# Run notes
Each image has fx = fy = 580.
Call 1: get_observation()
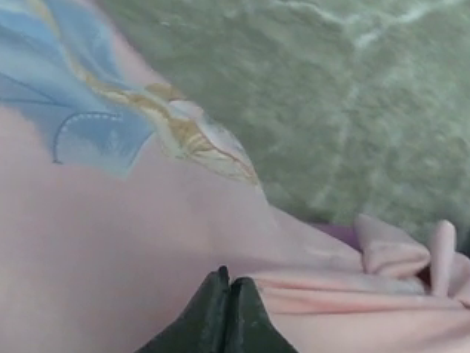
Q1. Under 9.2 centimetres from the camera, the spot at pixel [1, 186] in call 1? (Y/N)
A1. N.

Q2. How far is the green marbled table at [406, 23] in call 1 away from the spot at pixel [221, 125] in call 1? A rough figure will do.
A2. The real-world distance between the green marbled table at [406, 23] in call 1 and the spot at pixel [221, 125] in call 1 is approximately 14 centimetres.

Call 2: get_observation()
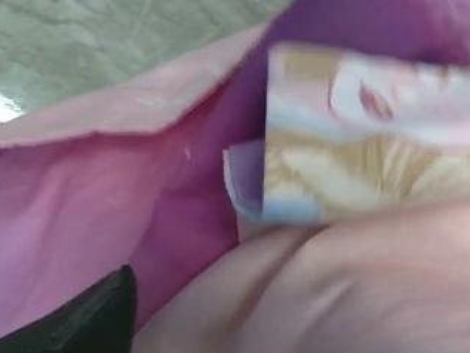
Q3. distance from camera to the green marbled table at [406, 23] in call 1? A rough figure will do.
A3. The green marbled table at [406, 23] in call 1 appears at a camera distance of 38 centimetres.

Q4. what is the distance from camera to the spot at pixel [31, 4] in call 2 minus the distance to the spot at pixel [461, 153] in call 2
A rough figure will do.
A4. Behind the spot at pixel [461, 153] in call 2, at a greater camera distance, sits the spot at pixel [31, 4] in call 2, by 17 centimetres.

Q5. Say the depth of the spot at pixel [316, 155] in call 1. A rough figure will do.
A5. The spot at pixel [316, 155] in call 1 lies at roughly 37 centimetres from the camera.

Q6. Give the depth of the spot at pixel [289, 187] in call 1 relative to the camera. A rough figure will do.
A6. The z-distance from the camera to the spot at pixel [289, 187] in call 1 is 36 centimetres.

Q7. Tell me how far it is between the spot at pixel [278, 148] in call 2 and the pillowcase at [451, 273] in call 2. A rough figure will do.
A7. As the crow flies, the spot at pixel [278, 148] in call 2 to the pillowcase at [451, 273] in call 2 is 4 centimetres.

